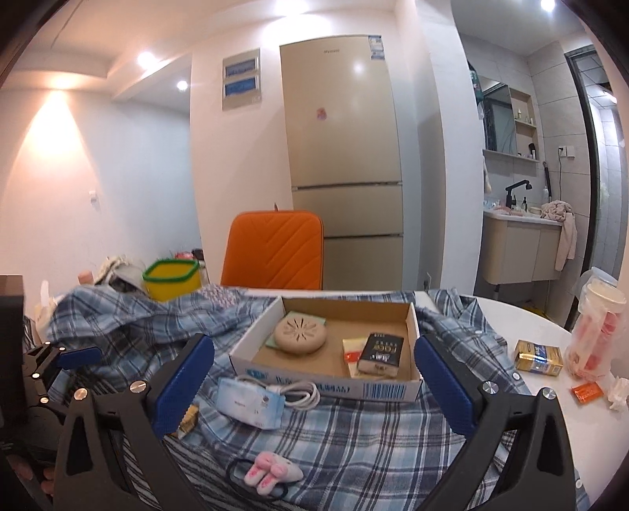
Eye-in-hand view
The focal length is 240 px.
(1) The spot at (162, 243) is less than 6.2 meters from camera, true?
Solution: yes
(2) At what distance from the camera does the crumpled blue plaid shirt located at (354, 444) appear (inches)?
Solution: 7.7 inches
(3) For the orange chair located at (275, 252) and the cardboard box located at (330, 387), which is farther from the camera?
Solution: the orange chair
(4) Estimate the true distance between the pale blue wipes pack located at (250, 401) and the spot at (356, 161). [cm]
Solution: 103.8 centimeters
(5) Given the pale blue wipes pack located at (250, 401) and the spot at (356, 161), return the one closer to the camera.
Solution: the pale blue wipes pack located at (250, 401)
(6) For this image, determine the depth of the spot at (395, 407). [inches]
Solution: 9.3 inches
